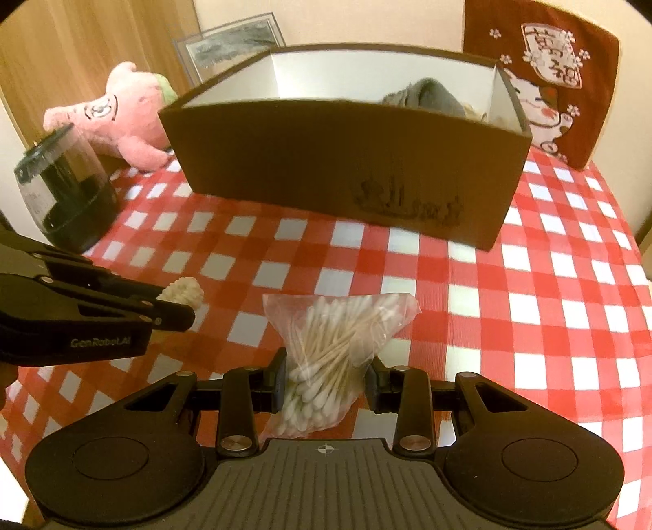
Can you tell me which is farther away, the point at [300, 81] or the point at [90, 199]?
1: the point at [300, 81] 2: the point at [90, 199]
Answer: 1
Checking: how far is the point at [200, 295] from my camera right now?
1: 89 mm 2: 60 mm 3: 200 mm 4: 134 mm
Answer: 3
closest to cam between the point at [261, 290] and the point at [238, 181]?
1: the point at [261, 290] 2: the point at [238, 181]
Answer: 1
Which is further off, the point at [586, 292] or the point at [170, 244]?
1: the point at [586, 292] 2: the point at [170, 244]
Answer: 2
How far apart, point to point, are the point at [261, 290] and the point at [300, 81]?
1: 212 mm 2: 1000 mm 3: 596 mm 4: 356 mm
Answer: 4
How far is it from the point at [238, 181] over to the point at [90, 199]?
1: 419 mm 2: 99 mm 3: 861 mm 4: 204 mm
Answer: 4
